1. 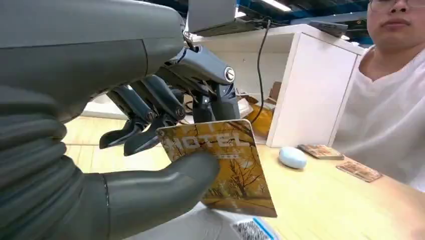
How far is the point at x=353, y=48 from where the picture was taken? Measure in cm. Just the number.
68.1
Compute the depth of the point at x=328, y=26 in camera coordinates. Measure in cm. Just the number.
60.5
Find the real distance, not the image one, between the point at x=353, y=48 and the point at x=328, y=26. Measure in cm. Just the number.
14.5
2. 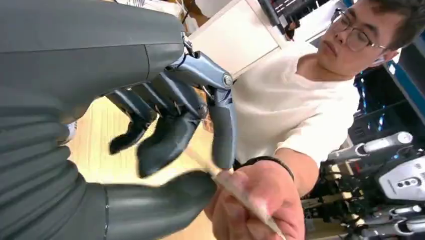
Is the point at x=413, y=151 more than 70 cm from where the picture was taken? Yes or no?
Yes
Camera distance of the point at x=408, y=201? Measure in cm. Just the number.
124.2
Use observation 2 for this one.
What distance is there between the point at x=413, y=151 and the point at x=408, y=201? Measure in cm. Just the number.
29.7
